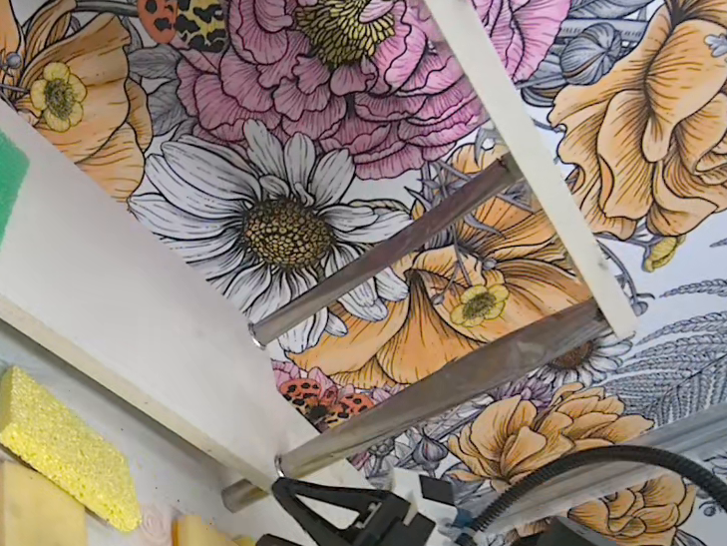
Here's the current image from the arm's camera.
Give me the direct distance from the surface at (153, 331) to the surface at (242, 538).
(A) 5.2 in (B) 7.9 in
B
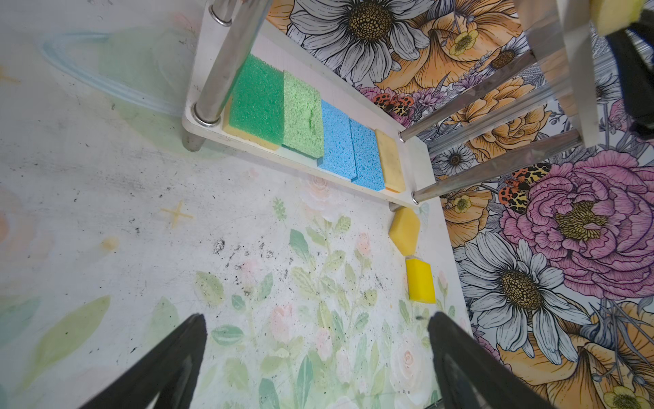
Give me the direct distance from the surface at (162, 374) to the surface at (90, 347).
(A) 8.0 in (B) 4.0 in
A
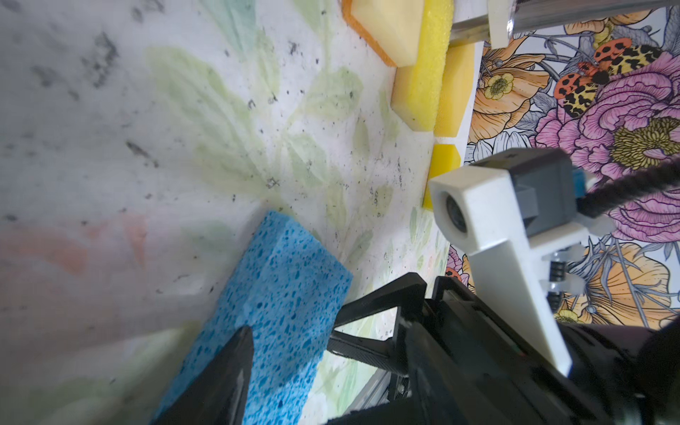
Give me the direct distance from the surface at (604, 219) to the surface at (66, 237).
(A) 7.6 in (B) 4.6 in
A
